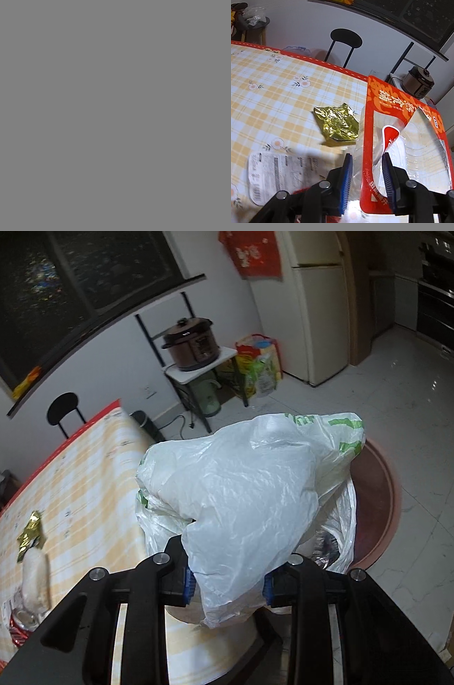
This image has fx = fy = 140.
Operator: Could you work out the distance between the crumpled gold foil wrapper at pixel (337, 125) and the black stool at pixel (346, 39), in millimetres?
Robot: 820
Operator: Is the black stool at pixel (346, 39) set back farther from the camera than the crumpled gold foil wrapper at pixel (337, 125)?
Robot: yes
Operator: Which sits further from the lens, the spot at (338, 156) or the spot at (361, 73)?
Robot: spot at (361, 73)
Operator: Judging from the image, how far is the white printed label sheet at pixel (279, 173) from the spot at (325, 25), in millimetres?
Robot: 1251
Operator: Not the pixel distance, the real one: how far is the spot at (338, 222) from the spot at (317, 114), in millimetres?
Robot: 262
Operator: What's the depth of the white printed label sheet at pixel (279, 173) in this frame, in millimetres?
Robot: 237
